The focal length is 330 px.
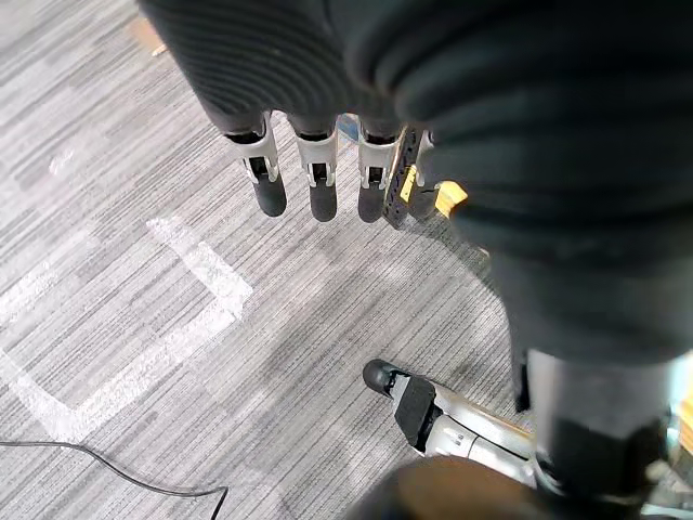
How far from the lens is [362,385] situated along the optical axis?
0.596 meters

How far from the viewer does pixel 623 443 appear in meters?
0.095

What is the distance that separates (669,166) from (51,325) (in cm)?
85.3

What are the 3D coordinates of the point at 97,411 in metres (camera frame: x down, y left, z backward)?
(0.248, 0.464, -0.585)

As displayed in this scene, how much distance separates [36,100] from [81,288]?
48.4 cm

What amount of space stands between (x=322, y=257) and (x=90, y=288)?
17.72 inches

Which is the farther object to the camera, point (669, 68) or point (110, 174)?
point (110, 174)

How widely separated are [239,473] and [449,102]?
26.16 inches

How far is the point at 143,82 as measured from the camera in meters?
0.747

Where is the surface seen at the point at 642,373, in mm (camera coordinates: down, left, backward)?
(23, -66, -76)

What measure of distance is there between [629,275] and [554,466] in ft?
0.293

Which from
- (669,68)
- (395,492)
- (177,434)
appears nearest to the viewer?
(669,68)

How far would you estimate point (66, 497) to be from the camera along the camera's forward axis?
55.6 cm

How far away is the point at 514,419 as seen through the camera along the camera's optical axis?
578mm

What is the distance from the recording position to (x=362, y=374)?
0.593m

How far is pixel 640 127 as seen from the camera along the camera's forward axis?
0.052 m

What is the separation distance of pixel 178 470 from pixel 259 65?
69.5 centimetres

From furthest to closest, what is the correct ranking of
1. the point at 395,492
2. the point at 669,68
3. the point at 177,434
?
the point at 177,434
the point at 395,492
the point at 669,68

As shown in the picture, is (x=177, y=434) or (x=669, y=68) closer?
(x=669, y=68)

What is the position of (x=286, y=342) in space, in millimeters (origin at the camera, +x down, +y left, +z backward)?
(132, 131, -609)

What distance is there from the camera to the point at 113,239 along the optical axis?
2.141ft

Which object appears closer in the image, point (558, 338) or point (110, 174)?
point (558, 338)

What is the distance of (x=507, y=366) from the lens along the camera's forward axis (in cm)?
59.1
